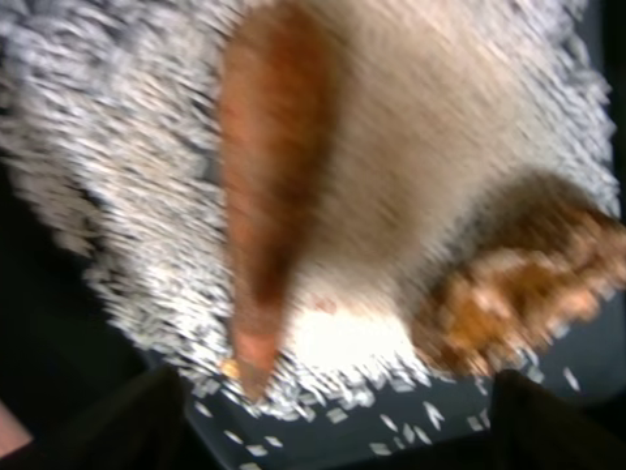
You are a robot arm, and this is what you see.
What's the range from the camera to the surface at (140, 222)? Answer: roughly 13.3 cm
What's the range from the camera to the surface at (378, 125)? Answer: roughly 11.6 cm
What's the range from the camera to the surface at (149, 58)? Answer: roughly 11.4 cm
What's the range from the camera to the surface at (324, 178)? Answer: roughly 12.2 cm
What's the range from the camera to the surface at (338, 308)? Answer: roughly 14.1 cm
